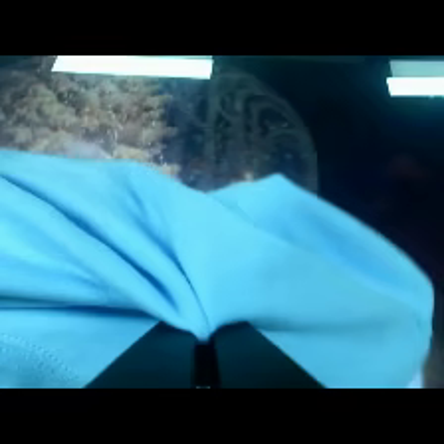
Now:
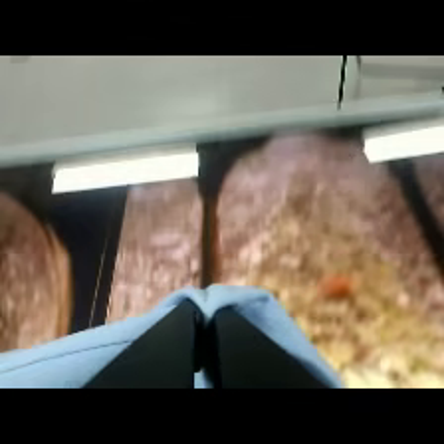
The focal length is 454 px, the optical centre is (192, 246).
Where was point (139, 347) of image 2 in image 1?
on the gripper
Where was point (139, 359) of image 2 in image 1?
on the gripper
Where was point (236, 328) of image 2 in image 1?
on the gripper
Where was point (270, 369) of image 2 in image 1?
on the gripper
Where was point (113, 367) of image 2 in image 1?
on the gripper
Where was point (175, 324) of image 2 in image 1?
on the gripper
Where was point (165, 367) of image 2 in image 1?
on the gripper
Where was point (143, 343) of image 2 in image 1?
on the gripper
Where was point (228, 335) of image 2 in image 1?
on the gripper
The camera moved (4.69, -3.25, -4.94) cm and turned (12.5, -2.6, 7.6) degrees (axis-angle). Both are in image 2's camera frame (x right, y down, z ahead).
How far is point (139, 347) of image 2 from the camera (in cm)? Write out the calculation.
Match in image 1: it moves with the camera, so can't triangulate
Depth: about 11.8 cm
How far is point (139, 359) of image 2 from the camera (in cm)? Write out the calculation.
Match in image 1: it moves with the camera, so can't triangulate
Depth: about 11.0 cm
